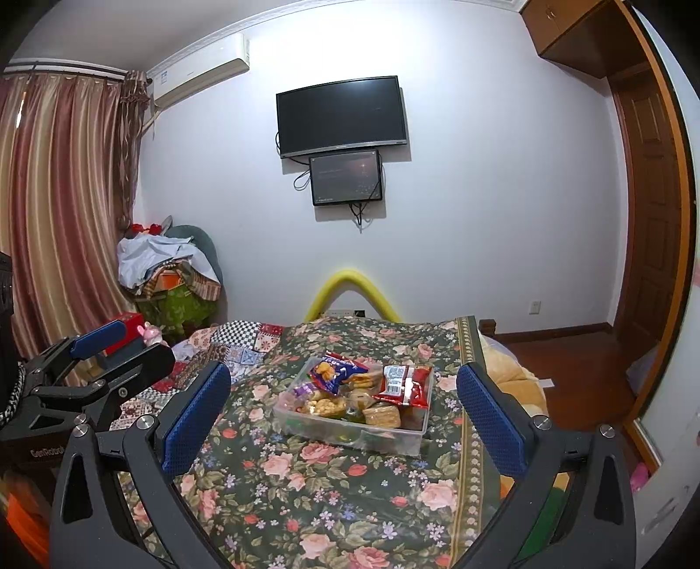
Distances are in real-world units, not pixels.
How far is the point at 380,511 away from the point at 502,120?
179.2 cm

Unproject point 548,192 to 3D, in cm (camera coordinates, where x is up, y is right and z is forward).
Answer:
(60.2, 126.3, 122.1)

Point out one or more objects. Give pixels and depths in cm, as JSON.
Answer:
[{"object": "blue chip packet", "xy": [335, 372], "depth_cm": 44.6}]

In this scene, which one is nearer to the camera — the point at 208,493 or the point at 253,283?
the point at 208,493

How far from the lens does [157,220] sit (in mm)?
1729

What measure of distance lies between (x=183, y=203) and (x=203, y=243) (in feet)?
1.30

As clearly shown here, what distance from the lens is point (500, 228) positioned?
1.36m

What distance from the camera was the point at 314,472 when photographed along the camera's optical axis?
346mm

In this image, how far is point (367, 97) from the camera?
1.20 metres

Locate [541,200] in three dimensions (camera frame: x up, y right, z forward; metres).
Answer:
(0.546, 1.209, 1.250)

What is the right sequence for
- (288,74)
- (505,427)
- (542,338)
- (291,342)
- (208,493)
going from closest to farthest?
(505,427)
(208,493)
(291,342)
(288,74)
(542,338)

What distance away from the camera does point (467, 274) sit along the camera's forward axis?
1488 mm

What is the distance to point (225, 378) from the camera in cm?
10.2

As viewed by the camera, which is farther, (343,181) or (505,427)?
(343,181)

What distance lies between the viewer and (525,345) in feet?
5.06

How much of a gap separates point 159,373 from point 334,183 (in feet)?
4.63

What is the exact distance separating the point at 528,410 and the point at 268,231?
1.58 metres

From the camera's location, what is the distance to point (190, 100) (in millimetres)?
1394
